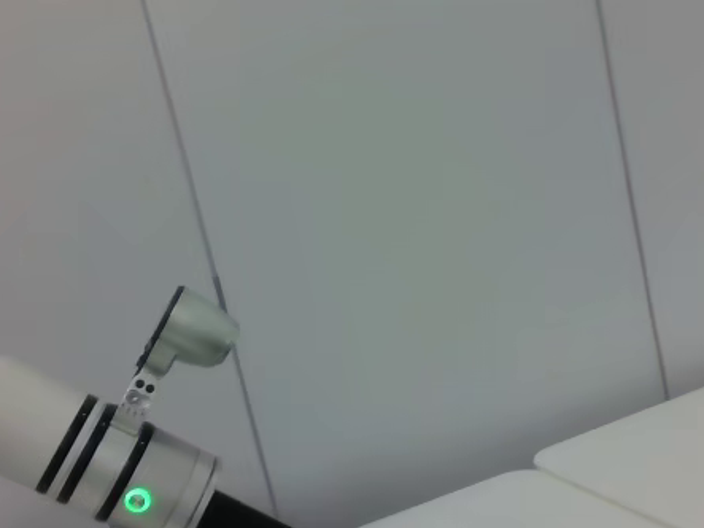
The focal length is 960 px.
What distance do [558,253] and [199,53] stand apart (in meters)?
0.375

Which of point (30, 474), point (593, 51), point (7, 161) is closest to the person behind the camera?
point (30, 474)

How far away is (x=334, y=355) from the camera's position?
83.5cm

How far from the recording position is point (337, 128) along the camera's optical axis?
0.812 m

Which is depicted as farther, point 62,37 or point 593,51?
point 593,51

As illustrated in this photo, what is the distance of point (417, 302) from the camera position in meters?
0.857

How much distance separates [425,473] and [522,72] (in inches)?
14.66

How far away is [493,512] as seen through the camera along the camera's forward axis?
76.5 cm

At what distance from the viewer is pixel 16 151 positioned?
727 millimetres

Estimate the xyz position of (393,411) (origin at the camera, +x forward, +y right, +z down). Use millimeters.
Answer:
(861, 37, 132)

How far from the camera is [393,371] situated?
0.856 metres

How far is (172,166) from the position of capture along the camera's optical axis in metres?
0.768

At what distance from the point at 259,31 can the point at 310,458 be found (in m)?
0.364

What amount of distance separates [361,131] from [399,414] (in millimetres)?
254

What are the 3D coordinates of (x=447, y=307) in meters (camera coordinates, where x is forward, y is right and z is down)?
(0.867, 0.086, 0.040)

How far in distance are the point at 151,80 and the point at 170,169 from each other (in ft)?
0.230

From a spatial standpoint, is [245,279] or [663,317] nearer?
[245,279]

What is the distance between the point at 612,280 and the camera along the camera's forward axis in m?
0.924

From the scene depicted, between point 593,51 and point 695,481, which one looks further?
point 593,51

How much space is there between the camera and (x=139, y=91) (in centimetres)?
75.3

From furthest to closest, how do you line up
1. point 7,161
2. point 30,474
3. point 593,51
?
point 593,51 → point 7,161 → point 30,474

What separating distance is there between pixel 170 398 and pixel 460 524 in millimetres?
254

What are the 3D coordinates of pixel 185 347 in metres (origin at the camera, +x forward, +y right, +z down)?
(0.538, -0.093, 0.047)
